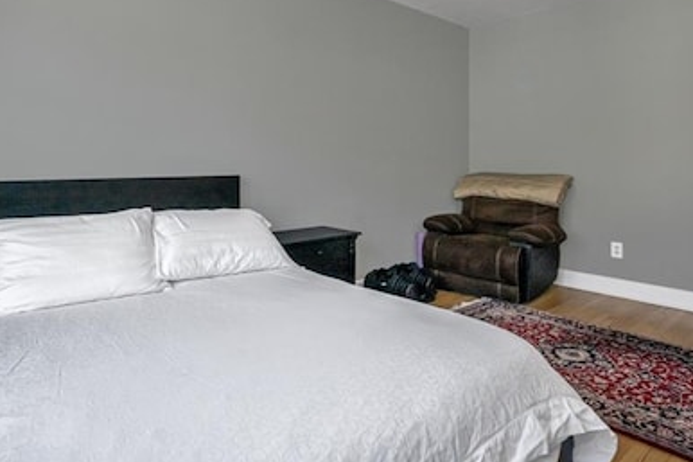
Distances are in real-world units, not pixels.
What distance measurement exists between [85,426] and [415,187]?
3825 millimetres

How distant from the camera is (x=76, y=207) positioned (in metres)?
2.59

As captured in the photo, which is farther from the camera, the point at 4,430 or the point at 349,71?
the point at 349,71

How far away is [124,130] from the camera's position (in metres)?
2.75

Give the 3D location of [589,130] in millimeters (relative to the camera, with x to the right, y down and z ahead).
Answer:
(2106, -888, 4305)

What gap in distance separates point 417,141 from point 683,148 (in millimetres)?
2068

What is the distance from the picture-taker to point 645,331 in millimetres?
3421

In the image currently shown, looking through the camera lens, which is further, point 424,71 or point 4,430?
point 424,71

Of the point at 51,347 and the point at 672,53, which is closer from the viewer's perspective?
the point at 51,347

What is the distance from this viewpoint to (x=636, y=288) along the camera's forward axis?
418 centimetres

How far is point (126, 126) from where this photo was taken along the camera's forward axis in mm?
2754

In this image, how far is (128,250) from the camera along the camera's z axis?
212 cm

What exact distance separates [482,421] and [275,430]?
21.0 inches

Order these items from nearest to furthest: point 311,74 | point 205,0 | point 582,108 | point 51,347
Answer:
point 51,347, point 205,0, point 311,74, point 582,108

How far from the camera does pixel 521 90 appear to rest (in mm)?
4695

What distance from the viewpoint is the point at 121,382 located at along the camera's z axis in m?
1.25

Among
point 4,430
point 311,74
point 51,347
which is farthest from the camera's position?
point 311,74

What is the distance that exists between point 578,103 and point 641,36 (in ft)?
2.25

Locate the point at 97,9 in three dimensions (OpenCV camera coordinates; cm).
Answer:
(-135, -120, 258)

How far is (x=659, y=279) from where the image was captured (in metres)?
4.05

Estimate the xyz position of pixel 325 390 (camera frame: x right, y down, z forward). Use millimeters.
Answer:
(-49, 365, 1204)

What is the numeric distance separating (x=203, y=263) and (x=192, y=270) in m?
0.06

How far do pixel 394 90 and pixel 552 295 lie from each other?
219 centimetres
